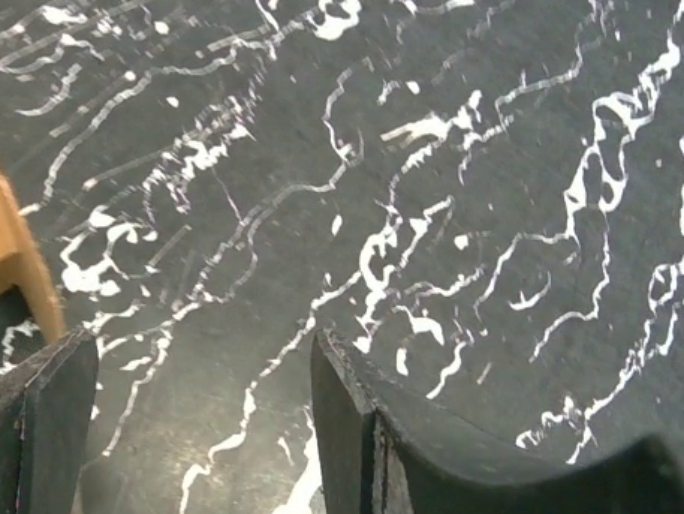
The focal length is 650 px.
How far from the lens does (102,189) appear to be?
28.6cm

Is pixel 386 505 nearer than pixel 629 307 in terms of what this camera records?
Yes

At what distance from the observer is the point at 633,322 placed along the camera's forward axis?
319 millimetres

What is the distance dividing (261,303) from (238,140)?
85 mm

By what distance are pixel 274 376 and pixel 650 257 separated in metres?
0.193

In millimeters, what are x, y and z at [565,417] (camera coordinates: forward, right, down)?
(291, 92, 68)

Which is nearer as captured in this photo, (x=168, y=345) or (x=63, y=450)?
(x=63, y=450)

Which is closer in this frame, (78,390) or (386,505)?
(386,505)

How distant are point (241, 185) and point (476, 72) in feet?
0.486

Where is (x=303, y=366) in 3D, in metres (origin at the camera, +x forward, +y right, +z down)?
(0.274, -0.017, 0.046)

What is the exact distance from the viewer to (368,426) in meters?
0.094

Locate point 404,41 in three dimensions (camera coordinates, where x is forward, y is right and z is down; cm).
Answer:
(36.4, 3.3, -11.7)

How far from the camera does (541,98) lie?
367 millimetres

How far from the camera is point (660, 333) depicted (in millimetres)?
320

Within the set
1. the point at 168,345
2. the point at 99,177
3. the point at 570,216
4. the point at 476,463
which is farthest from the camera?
the point at 570,216

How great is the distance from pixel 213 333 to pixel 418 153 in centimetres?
13.9

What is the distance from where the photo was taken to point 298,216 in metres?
0.304

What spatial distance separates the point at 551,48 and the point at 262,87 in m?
0.167

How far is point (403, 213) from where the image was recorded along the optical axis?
317 millimetres

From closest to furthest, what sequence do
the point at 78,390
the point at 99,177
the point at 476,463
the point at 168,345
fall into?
1. the point at 476,463
2. the point at 78,390
3. the point at 168,345
4. the point at 99,177

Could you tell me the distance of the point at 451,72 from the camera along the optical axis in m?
0.362

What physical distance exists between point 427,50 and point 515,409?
0.636 feet

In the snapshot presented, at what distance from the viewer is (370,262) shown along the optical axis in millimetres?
301
